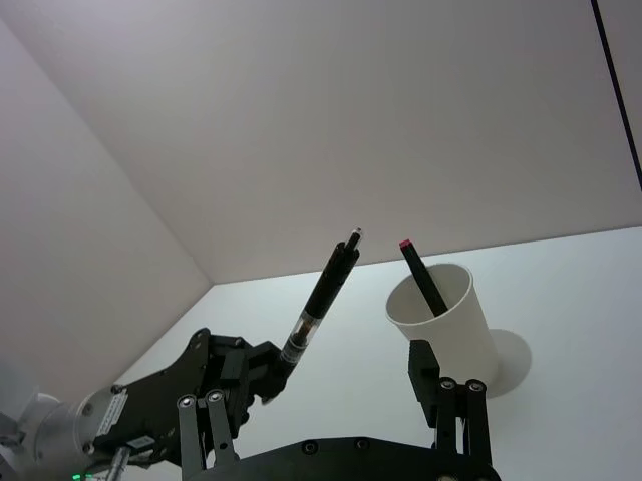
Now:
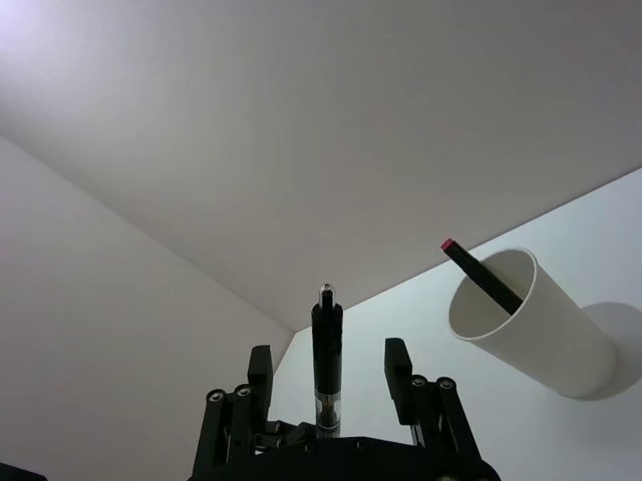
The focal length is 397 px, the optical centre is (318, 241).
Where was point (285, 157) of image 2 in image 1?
[275, 117]
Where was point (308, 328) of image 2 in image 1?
[233, 282]
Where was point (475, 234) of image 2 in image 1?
[415, 246]
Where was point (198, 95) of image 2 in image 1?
[214, 24]
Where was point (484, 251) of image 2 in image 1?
hidden
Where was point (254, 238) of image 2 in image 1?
[211, 182]
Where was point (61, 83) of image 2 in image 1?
out of view
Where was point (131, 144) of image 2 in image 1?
[120, 42]
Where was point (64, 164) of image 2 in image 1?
[28, 30]
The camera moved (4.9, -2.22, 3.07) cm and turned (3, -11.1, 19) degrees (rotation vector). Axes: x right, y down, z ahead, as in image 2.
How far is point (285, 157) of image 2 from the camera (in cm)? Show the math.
Same point in image 1: (275, 117)
Lens distortion: small
With the camera's turn undone = (275, 117) rotated by (-3, 11.1, -19) degrees = (317, 148)
Parallax in x = 317 − 285 = 32 px
Pixels from centre = 317 − 318 = -1 px
Depth = (focal length × move right − pixels from centre × move ahead) / parallax = (397 × 4.9 − (-1) × 3.07) / 32 = (1945.3 − (-3.07)) / 32 = 1948.37 / 32 = 60.9 cm
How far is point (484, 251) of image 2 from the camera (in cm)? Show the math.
Same point in image 1: hidden, so can't triangulate
Estimated depth ≈ 57.4 cm
